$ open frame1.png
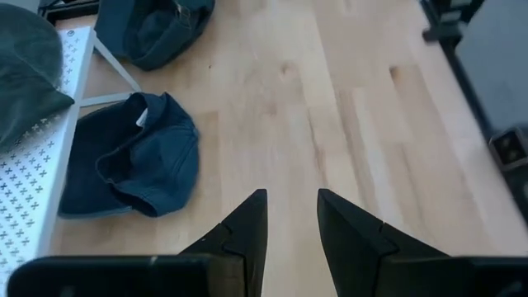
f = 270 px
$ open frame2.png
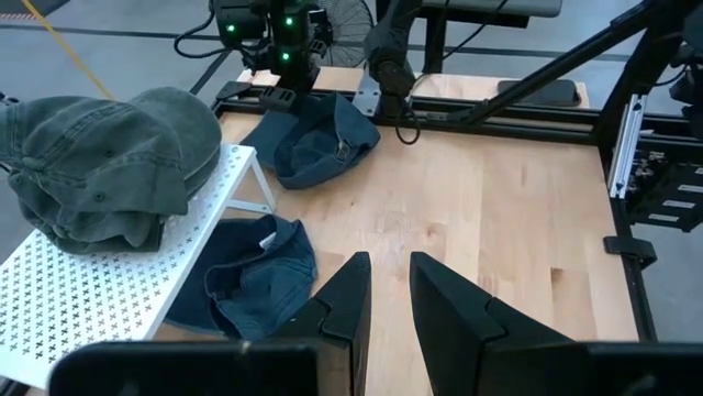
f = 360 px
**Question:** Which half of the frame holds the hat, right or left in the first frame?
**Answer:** Left.

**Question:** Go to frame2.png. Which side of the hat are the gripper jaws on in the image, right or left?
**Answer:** Right.

